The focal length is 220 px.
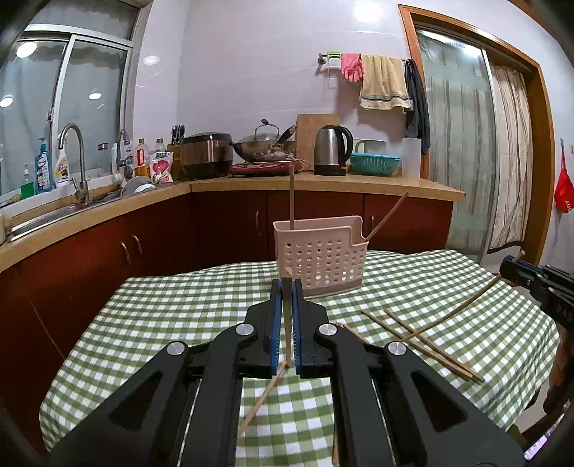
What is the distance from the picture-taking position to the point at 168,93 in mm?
1243

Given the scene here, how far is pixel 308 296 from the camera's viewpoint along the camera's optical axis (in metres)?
0.426

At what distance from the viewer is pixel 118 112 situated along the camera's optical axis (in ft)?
3.259

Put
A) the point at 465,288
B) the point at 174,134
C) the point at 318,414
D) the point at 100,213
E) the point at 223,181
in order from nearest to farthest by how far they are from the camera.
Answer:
the point at 318,414 < the point at 465,288 < the point at 100,213 < the point at 223,181 < the point at 174,134

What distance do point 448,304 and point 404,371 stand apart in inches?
17.16

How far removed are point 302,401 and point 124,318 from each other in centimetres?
36.7

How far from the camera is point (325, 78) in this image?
1095 mm

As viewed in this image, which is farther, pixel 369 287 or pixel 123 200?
pixel 123 200

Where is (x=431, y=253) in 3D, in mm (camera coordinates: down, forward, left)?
(65, 586, -453)

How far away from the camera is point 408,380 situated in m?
0.048

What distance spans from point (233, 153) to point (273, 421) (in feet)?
4.110

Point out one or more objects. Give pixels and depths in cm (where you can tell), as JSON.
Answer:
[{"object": "glass door", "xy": [455, 161]}, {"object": "pale pink perforated utensil basket", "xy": [320, 255], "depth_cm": 39.9}, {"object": "curved counter", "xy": [322, 184], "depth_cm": 75.3}, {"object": "wooden chopstick", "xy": [287, 337]}]

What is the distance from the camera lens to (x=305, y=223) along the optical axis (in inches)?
17.23

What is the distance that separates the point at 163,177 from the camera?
3.322 feet

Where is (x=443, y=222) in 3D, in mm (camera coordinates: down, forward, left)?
(-38, 691, -598)

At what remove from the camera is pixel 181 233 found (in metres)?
0.859

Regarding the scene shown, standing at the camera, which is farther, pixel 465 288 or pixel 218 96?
pixel 218 96

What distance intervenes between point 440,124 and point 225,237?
1.629 m
